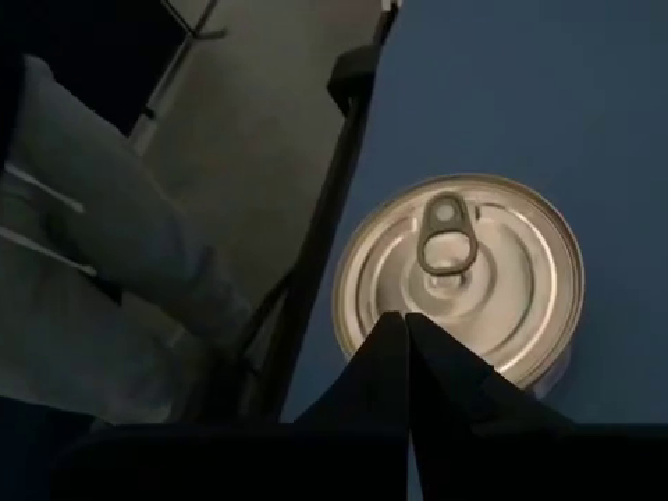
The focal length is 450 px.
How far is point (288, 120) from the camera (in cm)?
163.5
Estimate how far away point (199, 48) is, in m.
2.178
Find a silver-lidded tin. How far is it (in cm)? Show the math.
Location: (464, 256)
Edges: (345, 251), (582, 299)
Size in the image = √((582 - 345)² + (299 - 251)²) = 242 px
True size ≈ 7.4 cm
Distance from the camera = focal length · true size / size in the image = 450 · 7.4 / 242 = 13.8 cm
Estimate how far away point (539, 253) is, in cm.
13.3
